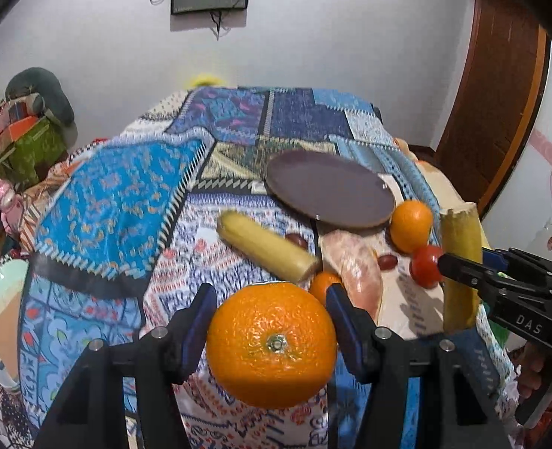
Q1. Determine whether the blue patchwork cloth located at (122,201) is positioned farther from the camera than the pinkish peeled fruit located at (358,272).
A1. Yes

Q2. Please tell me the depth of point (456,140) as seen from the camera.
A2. Roughly 152.3 centimetres

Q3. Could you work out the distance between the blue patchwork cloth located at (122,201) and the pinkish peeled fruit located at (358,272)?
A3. Roughly 28.0 centimetres

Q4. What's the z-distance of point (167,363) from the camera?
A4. Roughly 6.0 centimetres

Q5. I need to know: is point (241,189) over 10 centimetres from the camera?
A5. Yes

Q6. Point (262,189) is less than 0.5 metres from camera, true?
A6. Yes

